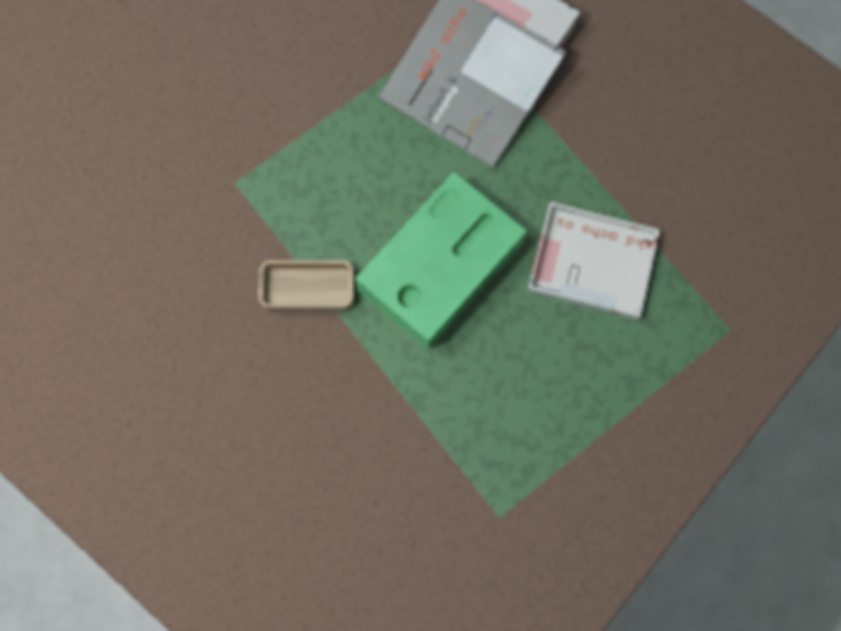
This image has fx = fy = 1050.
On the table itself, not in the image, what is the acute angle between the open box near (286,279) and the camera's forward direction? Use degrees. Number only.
87
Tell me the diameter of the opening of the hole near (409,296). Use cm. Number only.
2.4
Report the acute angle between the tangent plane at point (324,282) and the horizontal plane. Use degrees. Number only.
0
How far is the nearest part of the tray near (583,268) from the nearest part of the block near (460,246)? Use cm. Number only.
1.7
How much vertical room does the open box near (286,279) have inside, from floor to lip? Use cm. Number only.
1.7
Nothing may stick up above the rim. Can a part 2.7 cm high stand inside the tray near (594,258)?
Nope
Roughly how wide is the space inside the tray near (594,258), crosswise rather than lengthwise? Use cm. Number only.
8.6
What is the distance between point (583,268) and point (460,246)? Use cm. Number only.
12.5
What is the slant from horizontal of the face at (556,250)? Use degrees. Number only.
1
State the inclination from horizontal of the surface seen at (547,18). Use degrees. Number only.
0
